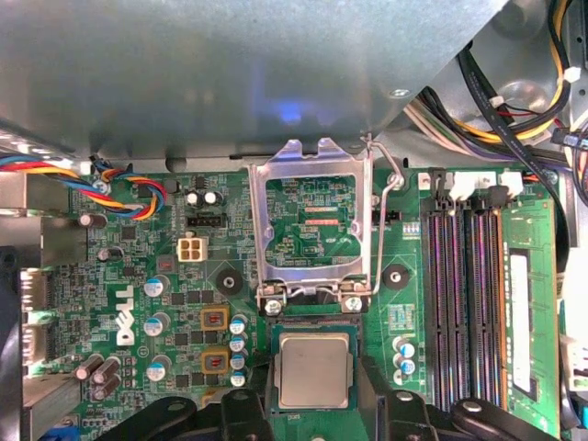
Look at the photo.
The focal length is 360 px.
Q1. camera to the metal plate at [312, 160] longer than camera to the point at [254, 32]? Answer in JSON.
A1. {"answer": true}

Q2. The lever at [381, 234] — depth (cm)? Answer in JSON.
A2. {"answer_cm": 15.5}

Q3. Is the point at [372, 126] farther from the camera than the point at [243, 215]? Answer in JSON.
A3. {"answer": false}

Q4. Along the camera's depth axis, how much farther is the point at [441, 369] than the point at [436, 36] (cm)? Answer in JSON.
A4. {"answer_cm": 9.2}

